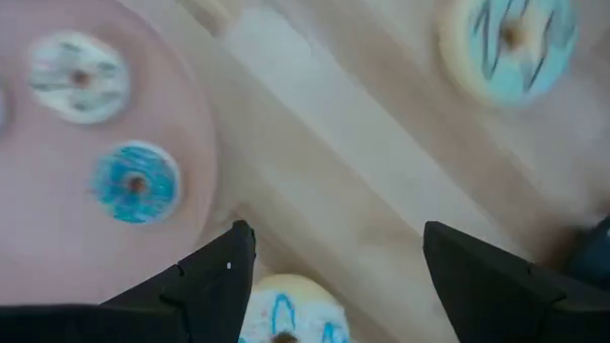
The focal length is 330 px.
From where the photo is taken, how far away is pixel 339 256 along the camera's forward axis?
225 mm

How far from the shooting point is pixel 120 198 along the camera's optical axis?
0.614 ft

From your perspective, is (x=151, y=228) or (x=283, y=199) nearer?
(x=151, y=228)

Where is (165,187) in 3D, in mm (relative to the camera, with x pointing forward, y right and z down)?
(189, -80, 9)

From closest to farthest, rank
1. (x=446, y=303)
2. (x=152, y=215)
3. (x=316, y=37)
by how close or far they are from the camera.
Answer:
1. (x=446, y=303)
2. (x=152, y=215)
3. (x=316, y=37)

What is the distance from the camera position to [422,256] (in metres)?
0.231

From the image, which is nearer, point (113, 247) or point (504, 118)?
point (113, 247)

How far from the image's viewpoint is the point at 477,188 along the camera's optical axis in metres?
0.230

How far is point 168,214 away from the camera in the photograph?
192 millimetres

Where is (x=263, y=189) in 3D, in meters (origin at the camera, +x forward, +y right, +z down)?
(0.217, -0.027, 0.012)

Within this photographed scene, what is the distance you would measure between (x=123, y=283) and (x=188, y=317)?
16.4 centimetres

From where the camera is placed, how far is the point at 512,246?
0.774 ft

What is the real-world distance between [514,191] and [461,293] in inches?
7.28

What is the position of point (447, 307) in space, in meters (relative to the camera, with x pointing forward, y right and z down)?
(0.092, 0.040, 0.039)

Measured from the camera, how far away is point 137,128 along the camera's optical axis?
0.652 ft

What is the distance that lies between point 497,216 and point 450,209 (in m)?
0.036

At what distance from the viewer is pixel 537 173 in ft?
0.764

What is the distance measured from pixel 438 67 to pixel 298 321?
0.610 ft

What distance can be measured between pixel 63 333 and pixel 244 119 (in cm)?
18.4

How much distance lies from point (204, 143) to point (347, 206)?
100 millimetres

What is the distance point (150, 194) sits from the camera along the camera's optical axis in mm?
188

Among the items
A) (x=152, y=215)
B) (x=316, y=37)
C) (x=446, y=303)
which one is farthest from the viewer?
(x=316, y=37)

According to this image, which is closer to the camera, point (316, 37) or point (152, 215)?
point (152, 215)
